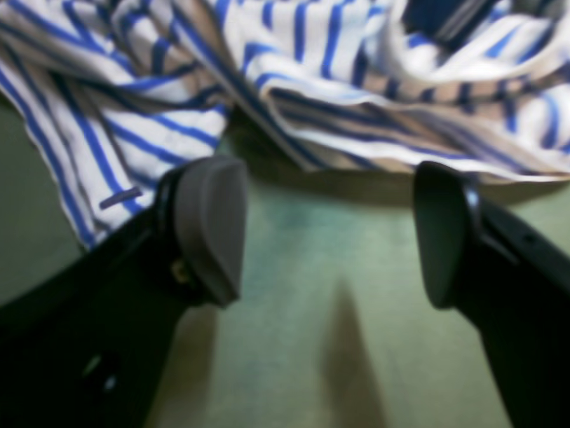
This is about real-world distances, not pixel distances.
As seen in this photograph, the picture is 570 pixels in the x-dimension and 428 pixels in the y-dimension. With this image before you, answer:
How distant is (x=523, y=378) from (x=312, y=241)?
0.393 ft

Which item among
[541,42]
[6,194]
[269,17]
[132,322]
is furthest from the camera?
[6,194]

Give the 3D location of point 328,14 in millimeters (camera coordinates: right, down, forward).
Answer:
(21, -96, 166)

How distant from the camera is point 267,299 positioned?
175mm

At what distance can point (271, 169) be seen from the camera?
0.19 m

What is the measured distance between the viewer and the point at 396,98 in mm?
145

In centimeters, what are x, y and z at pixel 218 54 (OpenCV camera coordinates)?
(-3.1, -7.6, 17.1)

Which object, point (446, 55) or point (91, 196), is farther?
point (91, 196)

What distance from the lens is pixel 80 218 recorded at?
0.20 metres

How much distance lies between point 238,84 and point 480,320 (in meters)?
0.15

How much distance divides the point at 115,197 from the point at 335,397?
146mm

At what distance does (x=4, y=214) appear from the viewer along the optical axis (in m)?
0.23

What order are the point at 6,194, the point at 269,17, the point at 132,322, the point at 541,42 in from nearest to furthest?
the point at 132,322 < the point at 541,42 < the point at 269,17 < the point at 6,194

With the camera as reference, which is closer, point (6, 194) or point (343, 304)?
point (343, 304)

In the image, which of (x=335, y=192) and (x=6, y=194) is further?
(x=6, y=194)

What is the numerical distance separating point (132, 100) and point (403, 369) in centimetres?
20.2

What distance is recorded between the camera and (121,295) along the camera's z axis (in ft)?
0.24

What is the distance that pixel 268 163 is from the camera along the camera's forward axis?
0.20 m

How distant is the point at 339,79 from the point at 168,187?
11.3 cm

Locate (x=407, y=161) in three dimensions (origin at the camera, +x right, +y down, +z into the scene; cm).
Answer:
(5.7, -2.4, 15.5)

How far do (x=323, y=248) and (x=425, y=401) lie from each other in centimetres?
8.2

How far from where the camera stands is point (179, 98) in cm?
19.7

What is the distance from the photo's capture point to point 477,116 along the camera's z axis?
0.463ft
